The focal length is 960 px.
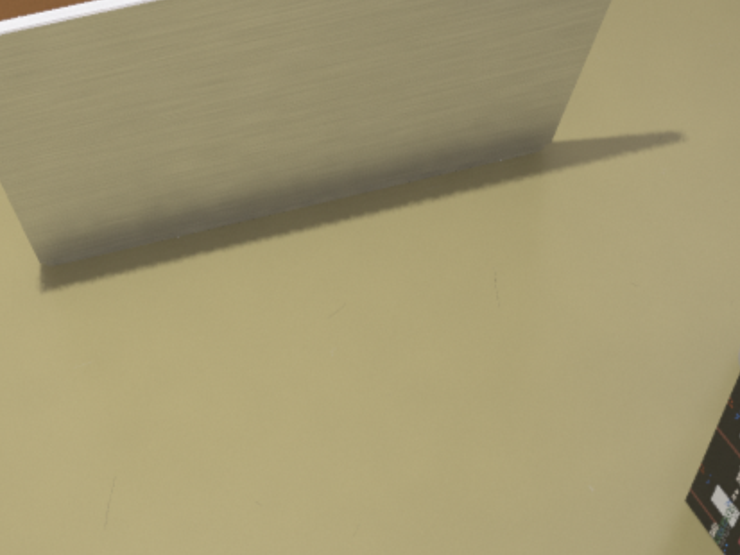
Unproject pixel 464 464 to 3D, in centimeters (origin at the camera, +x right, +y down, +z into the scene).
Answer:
(4.8, 9.7, 52.0)

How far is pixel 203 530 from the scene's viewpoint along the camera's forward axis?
0.493 meters

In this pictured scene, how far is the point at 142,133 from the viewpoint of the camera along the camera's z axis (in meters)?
0.520

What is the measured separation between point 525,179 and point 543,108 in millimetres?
53

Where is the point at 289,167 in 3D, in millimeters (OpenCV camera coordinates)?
(-50, -69, 599)

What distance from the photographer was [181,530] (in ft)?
1.615

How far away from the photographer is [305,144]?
0.582 m

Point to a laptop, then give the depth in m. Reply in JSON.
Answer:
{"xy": [294, 76], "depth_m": 0.519}

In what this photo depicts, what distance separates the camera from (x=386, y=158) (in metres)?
0.626

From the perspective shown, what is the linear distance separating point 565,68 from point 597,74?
151 mm

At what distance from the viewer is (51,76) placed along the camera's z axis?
455mm

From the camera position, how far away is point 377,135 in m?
0.598

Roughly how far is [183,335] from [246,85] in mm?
160

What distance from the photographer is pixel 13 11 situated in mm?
2474
